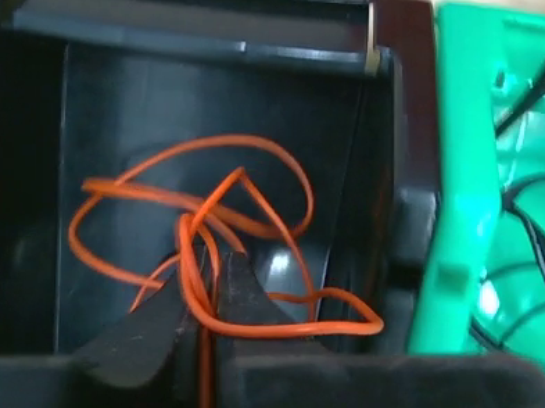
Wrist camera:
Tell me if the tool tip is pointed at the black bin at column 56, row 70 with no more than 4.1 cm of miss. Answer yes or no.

no

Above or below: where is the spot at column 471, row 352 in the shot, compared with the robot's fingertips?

In the shot, the spot at column 471, row 352 is below the robot's fingertips.

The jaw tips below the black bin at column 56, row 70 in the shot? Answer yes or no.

Yes.

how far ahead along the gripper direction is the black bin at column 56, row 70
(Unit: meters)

0.054 m ahead.

